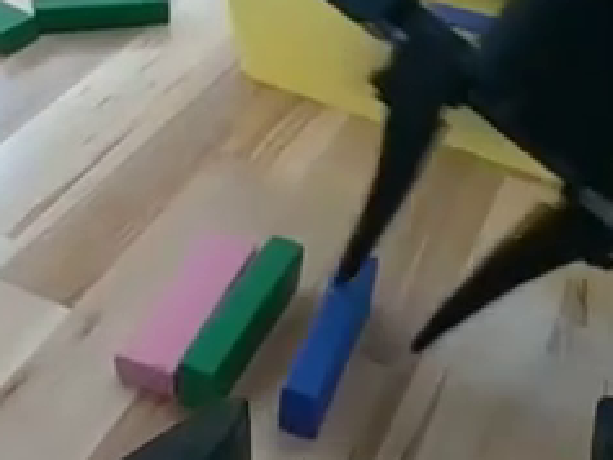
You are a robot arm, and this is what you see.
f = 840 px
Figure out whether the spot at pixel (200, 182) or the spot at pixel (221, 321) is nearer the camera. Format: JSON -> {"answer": "spot at pixel (221, 321)"}
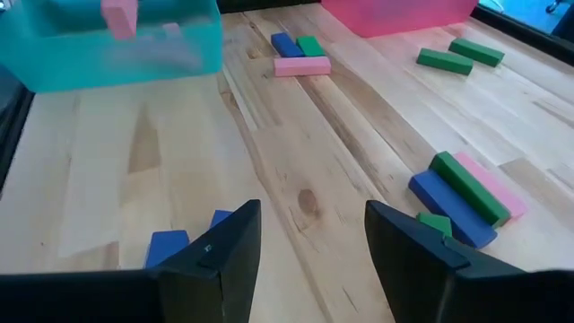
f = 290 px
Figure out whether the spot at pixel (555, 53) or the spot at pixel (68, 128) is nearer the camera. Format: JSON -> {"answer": "spot at pixel (68, 128)"}
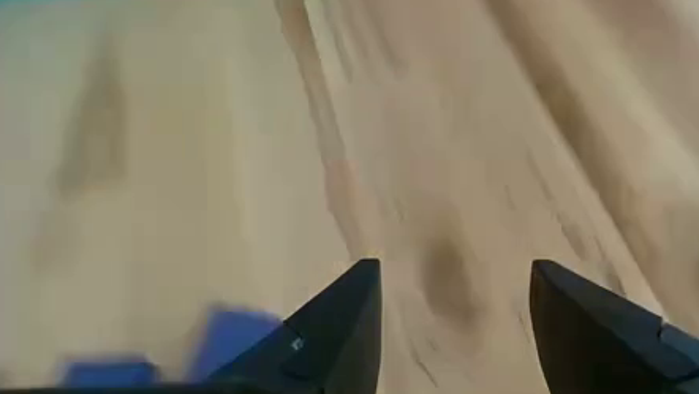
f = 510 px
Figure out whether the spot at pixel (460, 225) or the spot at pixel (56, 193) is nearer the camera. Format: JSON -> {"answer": "spot at pixel (460, 225)"}
